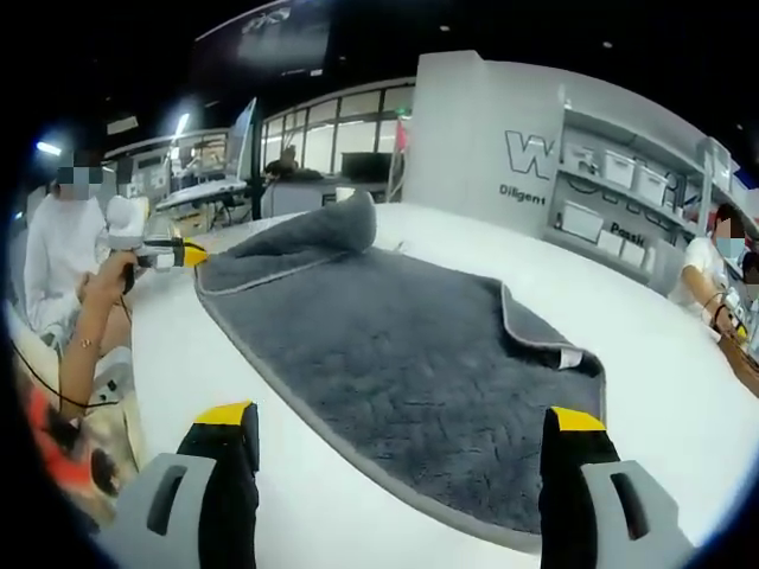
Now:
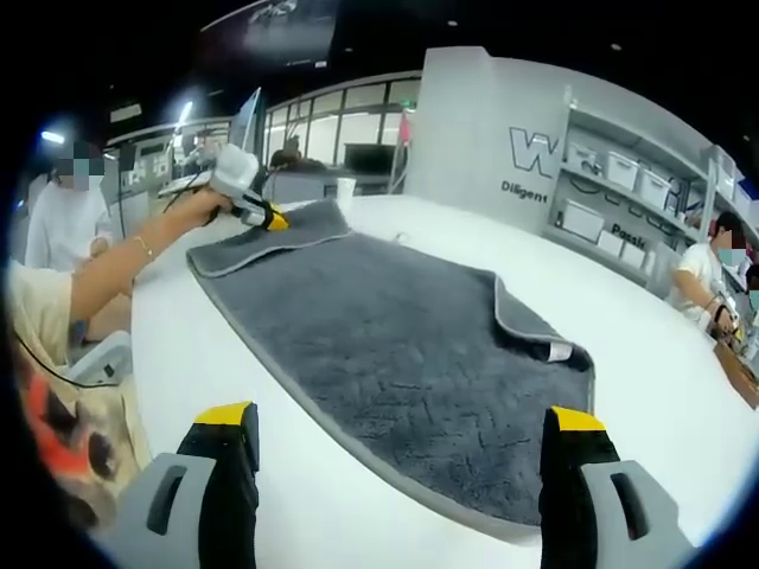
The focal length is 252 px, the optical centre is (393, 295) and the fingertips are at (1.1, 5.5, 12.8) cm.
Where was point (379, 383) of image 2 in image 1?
[390, 402]
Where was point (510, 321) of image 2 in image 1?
[519, 330]
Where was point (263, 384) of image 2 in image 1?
[272, 406]
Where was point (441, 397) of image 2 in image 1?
[455, 413]
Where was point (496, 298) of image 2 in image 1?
[503, 306]
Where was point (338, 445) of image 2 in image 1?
[352, 466]
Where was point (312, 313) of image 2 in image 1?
[319, 331]
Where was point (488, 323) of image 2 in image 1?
[497, 332]
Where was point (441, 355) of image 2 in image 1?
[452, 368]
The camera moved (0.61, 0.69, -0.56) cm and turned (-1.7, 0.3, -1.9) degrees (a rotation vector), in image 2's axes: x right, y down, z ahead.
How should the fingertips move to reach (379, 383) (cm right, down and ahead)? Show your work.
Same point in image 1: (390, 402)
Lens distortion: too large to triangulate
Depth by eye ≈ 18.9 cm
Right of the camera ≈ -1.1 cm
Down from the camera ≈ 7.0 cm
From the fingertips = (right, down, depth) − fingertips = (-1.1, 7.0, 18.9) − (1.1, 5.5, 12.8) = (-2.2, 1.5, 6.1) cm
Is that point where the fingertips would close? no
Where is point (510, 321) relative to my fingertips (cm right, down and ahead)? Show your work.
Same point in image 1: (519, 330)
Lens distortion: small
Without the rotation = (519, 330) rotated by (1.7, -0.3, 1.9) degrees = (516, 326)
Parallax in x = 516 − 510 = 6 px, too small to triangulate
Depth by eye ≈ 26.3 cm
Right of the camera ≈ 13.3 cm
Down from the camera ≈ 3.0 cm
From the fingertips = (right, down, depth) − fingertips = (13.3, 3.0, 26.3) − (1.1, 5.5, 12.8) = (12.2, -2.5, 13.5) cm
Is that point where the fingertips would close? no
